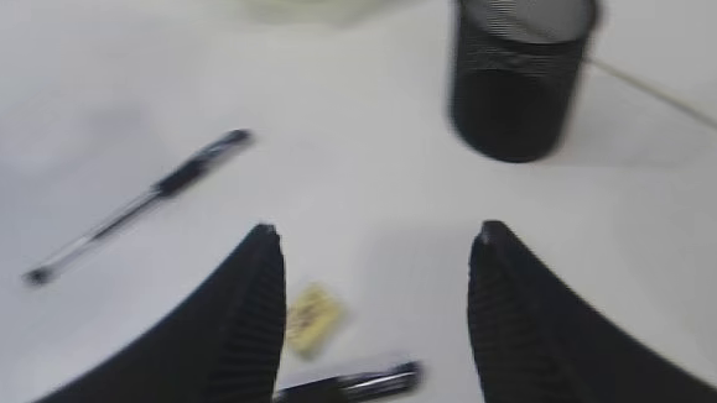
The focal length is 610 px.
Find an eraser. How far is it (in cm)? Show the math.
Pixel: (312, 317)
Edges: (288, 347), (332, 295)
Span in pixels = sqrt((332 - 288)^2 + (347 - 295)^2) = 68 px
Actual span: about 3.3 cm
Depth = focal length * actual span / span in pixels = 610 * 3.3 / 68 = 29.6 cm
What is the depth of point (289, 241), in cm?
35.2
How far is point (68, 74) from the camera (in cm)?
43.9
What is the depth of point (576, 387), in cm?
6.7
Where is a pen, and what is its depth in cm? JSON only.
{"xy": [348, 387], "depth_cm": 29.2}
